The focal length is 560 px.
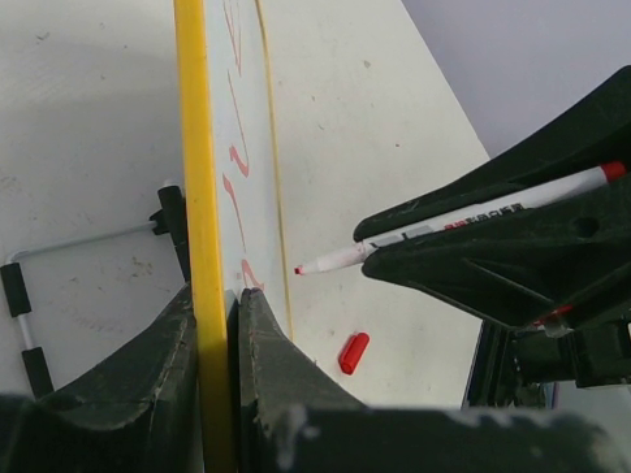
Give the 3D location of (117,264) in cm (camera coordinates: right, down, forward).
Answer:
(-11.8, 1.7, 32.4)

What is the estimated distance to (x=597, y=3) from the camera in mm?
728

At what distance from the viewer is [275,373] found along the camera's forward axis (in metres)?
0.086

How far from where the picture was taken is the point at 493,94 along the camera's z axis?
83.8 cm

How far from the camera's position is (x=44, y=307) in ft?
0.928

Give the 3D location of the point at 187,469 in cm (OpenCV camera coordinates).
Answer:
(-2.0, 3.6, 8.6)

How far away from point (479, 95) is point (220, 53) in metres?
0.768

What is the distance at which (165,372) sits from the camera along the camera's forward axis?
85 mm

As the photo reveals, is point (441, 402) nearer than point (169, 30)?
No

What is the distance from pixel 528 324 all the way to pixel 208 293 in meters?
0.184

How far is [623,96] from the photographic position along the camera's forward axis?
215 millimetres

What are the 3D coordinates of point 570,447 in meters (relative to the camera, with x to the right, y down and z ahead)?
(0.015, 0.012, 0.035)

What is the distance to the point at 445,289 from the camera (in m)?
0.246

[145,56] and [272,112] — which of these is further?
[272,112]

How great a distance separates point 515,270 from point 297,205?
0.835ft

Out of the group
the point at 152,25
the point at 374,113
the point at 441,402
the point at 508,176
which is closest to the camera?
the point at 508,176

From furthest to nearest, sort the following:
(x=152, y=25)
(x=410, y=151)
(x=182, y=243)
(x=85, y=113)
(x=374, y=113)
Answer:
1. (x=410, y=151)
2. (x=374, y=113)
3. (x=152, y=25)
4. (x=182, y=243)
5. (x=85, y=113)

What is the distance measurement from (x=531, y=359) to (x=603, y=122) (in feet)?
1.740

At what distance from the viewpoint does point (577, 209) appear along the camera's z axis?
211mm

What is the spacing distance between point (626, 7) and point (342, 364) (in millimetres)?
577

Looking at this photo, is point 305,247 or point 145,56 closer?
point 145,56

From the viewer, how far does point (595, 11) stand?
0.734m

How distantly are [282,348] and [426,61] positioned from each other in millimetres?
731
